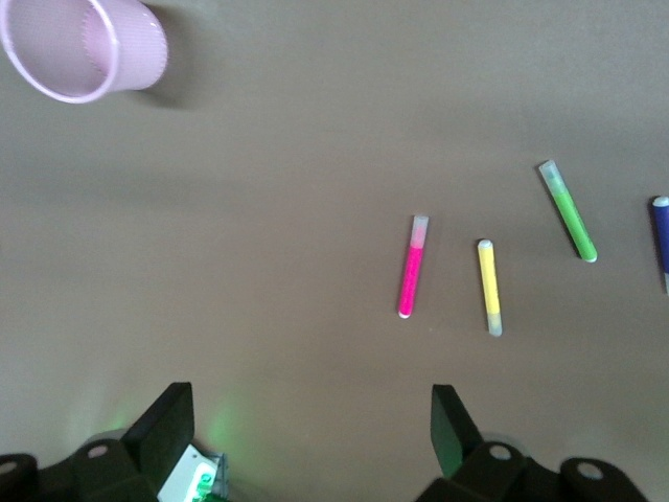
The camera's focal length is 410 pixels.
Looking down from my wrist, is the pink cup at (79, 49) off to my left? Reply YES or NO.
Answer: YES
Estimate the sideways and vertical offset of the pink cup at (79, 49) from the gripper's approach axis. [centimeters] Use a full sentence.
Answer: The alignment correction needed for the pink cup at (79, 49) in the gripper's own frame is 23.1 cm to the left and 23.6 cm up.
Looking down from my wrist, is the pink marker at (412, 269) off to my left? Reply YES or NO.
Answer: NO
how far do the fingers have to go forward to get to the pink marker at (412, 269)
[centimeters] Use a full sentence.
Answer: In the pointing direction, the distance still to close between the jaws and the pink marker at (412, 269) is 31.0 cm.
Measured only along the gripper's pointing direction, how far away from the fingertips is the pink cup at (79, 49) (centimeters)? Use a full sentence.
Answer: The approach depth from the fingertips to the pink cup at (79, 49) is about 23.3 cm.
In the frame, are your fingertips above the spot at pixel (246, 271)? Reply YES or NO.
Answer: NO.
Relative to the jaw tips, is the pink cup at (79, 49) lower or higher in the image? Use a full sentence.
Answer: The pink cup at (79, 49) is higher in the image.
